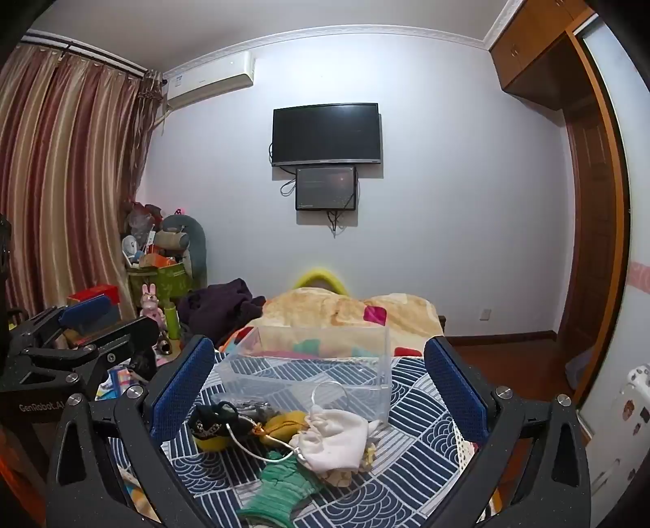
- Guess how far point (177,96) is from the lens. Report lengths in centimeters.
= 151.8
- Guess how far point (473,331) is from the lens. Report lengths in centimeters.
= 161.3
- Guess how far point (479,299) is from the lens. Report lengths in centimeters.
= 155.6
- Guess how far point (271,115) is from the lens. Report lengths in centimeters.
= 155.8
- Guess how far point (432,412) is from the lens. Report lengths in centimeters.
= 27.8
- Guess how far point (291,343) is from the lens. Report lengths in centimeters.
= 46.3
